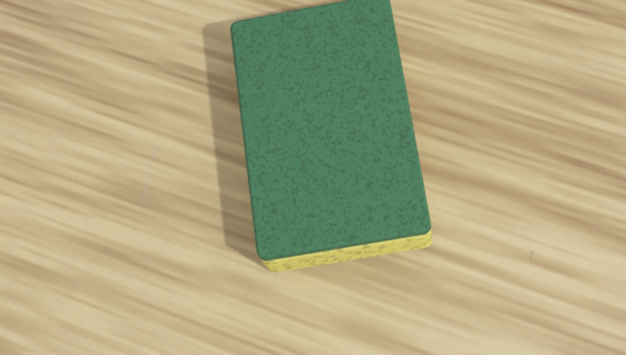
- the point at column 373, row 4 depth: 397 mm.
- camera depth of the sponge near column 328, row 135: 381 mm.
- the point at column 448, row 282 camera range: 381 mm.
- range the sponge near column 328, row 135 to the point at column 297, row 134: 12 mm.
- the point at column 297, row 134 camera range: 383 mm.
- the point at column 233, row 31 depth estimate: 402 mm.
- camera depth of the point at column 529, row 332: 370 mm.
